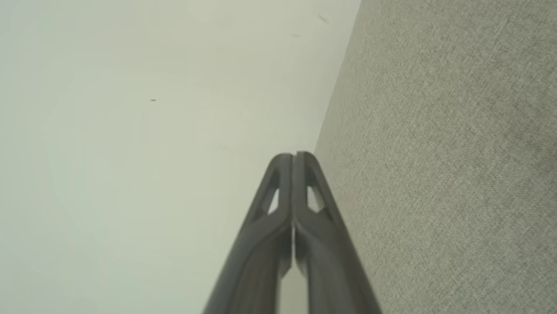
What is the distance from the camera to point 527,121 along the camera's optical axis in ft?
0.52

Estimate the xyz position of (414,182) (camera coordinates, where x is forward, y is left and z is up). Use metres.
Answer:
(0.244, -0.090, -0.016)

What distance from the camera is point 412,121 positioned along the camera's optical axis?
25.4cm

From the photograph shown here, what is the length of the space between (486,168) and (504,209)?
2.3cm

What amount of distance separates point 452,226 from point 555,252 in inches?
2.51

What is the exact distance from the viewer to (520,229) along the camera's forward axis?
0.15m

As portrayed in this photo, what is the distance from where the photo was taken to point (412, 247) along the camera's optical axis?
0.775 feet

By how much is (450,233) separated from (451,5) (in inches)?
5.51

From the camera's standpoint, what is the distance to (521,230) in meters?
0.15

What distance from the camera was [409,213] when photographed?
24.5 cm

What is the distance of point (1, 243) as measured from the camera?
67.9cm

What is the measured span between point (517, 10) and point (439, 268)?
0.460 ft

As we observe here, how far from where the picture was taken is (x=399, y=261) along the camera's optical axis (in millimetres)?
251

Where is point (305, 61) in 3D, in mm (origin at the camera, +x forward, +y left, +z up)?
(550, -40, 140)

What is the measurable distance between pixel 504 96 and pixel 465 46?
0.163 ft

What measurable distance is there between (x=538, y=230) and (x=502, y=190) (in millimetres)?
26

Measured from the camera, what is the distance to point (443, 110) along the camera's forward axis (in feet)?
0.73

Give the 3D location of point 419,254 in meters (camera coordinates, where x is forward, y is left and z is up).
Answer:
(0.230, -0.088, -0.060)
